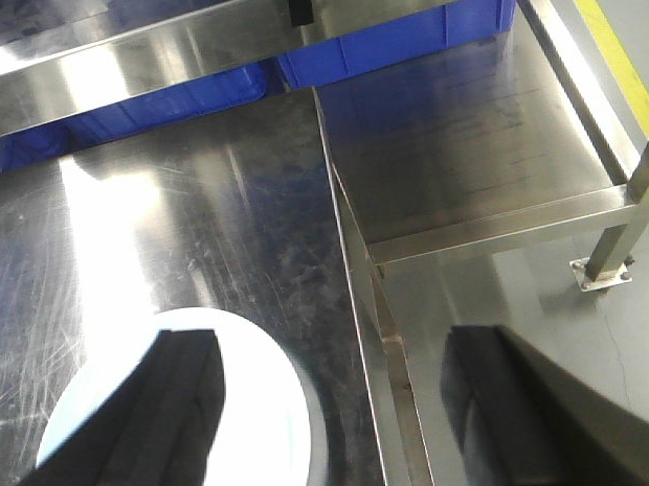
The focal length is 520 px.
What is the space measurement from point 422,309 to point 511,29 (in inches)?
23.75

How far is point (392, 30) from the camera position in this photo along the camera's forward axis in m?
0.948

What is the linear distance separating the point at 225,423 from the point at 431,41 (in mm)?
865

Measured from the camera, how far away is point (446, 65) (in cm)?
99.7

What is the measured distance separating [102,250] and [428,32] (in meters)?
0.766

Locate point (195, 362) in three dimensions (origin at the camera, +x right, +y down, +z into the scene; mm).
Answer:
(-24, 23, 100)

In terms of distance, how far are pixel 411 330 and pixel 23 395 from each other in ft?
2.848

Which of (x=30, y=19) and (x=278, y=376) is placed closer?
(x=278, y=376)

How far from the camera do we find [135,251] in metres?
0.429

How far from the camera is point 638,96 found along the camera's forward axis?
50.84 inches

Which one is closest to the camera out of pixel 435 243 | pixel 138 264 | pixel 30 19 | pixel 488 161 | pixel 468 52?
pixel 138 264

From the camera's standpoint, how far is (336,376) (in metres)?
0.339

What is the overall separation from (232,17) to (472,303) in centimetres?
90.2

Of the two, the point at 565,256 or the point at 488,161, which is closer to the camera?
the point at 488,161

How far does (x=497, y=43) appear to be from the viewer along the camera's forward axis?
98.9 cm

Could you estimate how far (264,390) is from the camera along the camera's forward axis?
344 millimetres

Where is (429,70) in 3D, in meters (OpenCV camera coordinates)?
(0.205, -0.336, 1.002)

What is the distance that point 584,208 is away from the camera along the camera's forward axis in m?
0.767

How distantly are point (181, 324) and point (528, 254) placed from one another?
0.970 m

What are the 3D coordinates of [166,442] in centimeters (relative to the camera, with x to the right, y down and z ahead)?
(-2.4, 3.1, 8.3)

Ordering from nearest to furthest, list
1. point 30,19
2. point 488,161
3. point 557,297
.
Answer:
point 30,19, point 488,161, point 557,297

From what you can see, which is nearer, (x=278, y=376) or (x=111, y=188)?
(x=278, y=376)

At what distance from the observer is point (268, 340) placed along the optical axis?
33.8cm
